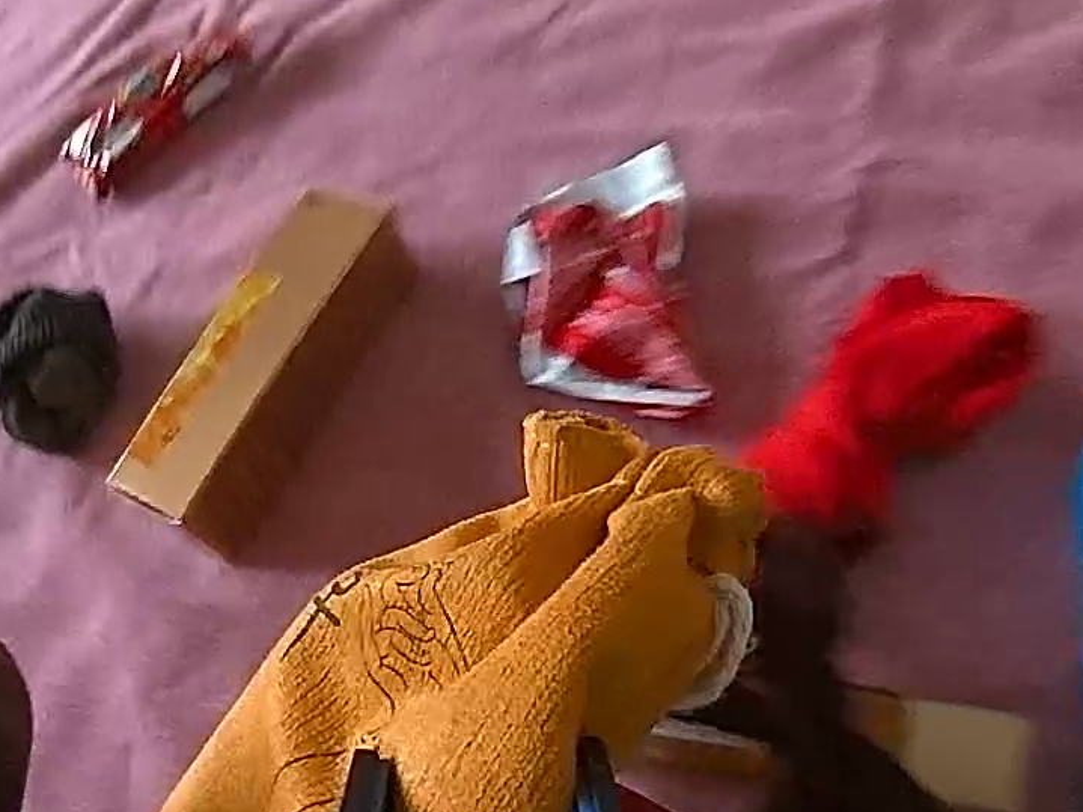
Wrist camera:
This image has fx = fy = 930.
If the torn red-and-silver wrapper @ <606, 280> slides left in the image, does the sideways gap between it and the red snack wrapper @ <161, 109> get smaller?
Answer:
yes
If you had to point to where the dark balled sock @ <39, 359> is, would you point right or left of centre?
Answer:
left
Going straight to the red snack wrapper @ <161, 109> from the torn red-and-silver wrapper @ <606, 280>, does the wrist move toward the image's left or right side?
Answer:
left
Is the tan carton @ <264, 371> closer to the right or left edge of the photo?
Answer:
left
